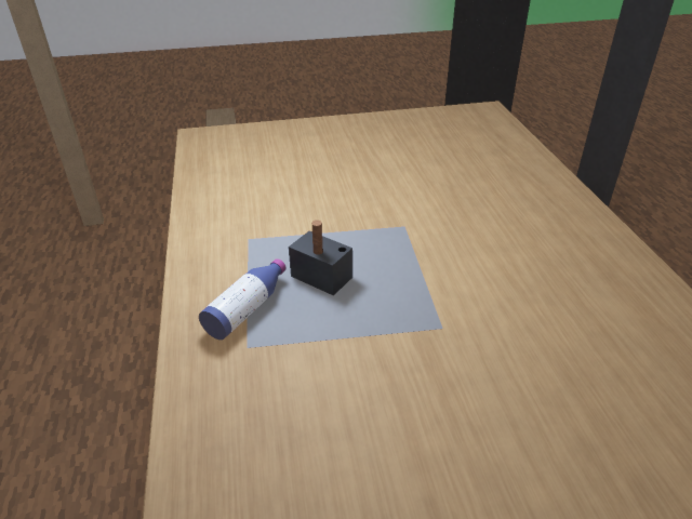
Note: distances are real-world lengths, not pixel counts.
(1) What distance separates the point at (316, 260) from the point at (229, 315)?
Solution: 8 inches
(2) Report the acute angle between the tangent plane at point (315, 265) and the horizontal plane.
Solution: 89 deg
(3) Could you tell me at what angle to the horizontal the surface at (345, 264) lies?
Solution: 90 deg
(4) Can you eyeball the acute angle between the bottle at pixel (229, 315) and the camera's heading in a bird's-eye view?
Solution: 32 deg
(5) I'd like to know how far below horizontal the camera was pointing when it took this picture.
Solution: 38 deg
